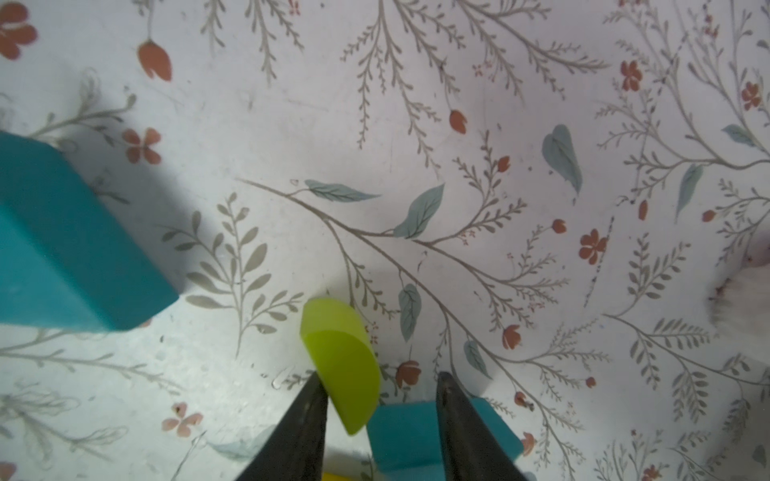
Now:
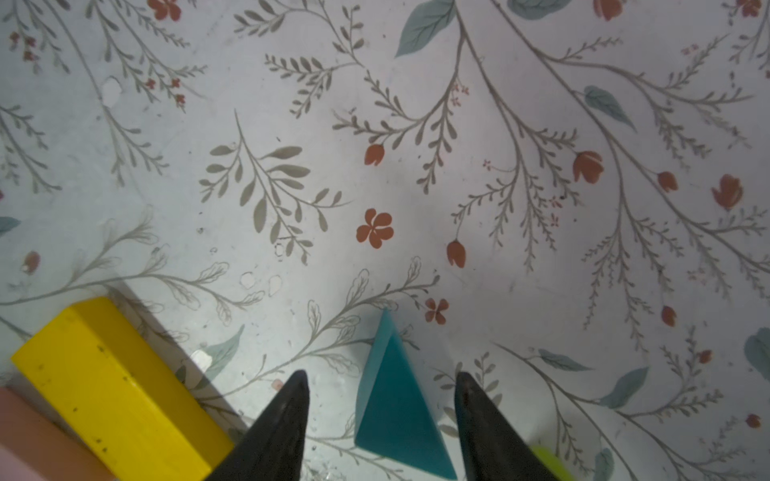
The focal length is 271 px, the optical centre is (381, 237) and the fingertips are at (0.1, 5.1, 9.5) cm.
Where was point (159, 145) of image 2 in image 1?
out of view
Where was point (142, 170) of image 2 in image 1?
out of view
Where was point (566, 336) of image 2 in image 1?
[338, 159]
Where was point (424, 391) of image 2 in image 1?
[152, 257]
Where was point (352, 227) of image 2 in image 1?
out of view
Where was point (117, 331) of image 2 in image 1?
out of view
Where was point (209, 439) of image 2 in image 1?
out of view
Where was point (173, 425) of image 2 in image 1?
out of view
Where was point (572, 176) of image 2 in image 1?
out of view
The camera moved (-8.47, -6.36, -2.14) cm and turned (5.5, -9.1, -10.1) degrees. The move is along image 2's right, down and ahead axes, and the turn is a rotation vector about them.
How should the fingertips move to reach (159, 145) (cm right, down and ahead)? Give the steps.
Match in image 1: out of view, so can't triangulate
Depth ≈ 11.7 cm
Right of the camera ≈ -9.6 cm
Down from the camera ≈ -3.7 cm
Offset = (right, down, depth) - fingertips = (-9.6, -3.7, 11.7) - (0.1, 5.1, 9.5) = (-9.7, -8.8, 2.2) cm
Between the fingers? no
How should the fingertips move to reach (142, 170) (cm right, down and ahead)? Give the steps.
Match in image 1: out of view, so can't triangulate
Depth ≈ 11.7 cm
Right of the camera ≈ -10.4 cm
Down from the camera ≈ -2.7 cm
Offset = (right, down, depth) - fingertips = (-10.4, -2.7, 11.7) - (0.1, 5.1, 9.5) = (-10.5, -7.8, 2.2) cm
Between the fingers? no
